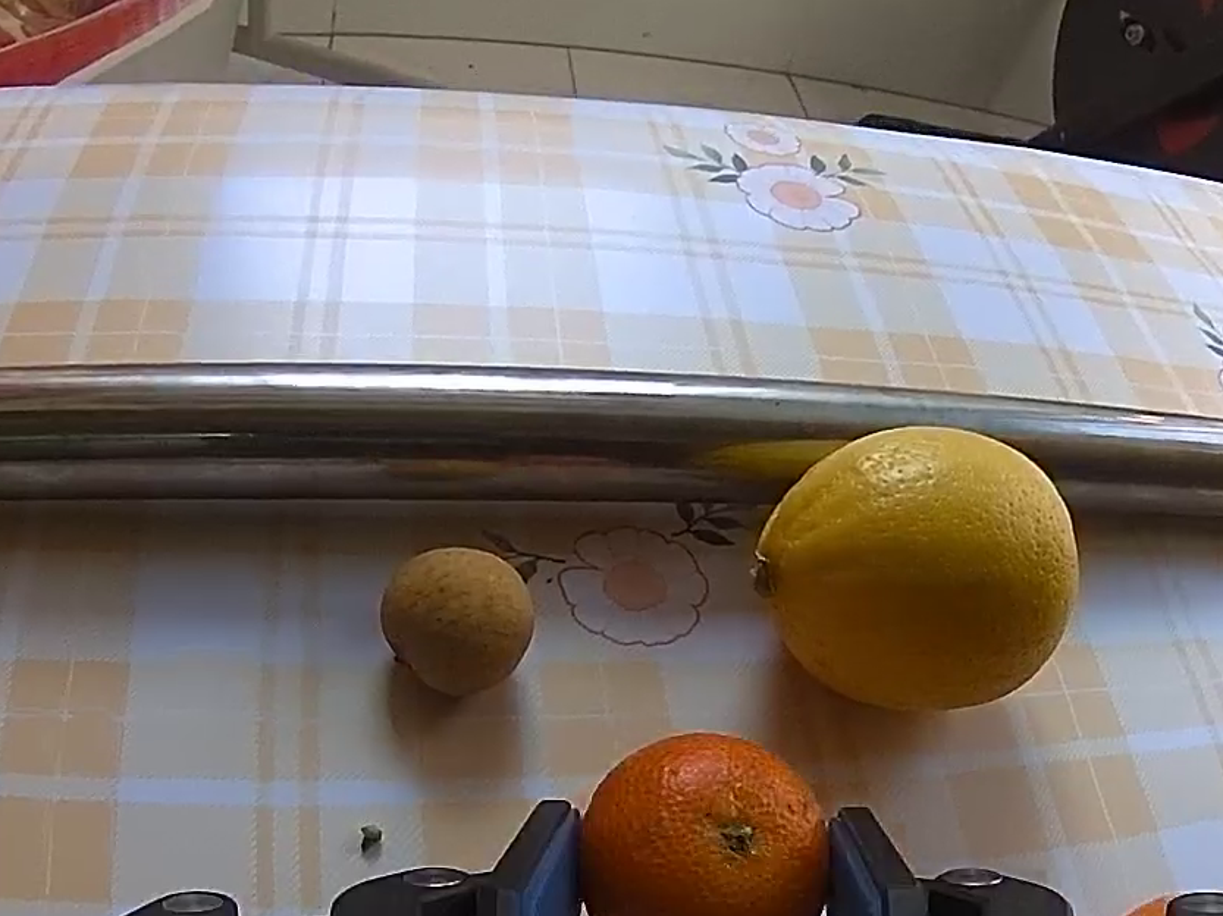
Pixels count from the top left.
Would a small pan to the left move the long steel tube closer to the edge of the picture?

No

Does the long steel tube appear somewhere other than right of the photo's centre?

Yes

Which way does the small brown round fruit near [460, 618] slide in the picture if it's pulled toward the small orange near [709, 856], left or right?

Right

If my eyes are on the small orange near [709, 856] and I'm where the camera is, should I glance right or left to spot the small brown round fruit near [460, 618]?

Left

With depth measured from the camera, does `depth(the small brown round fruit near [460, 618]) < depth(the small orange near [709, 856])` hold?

No

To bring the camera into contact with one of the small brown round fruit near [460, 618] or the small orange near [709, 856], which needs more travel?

The small brown round fruit

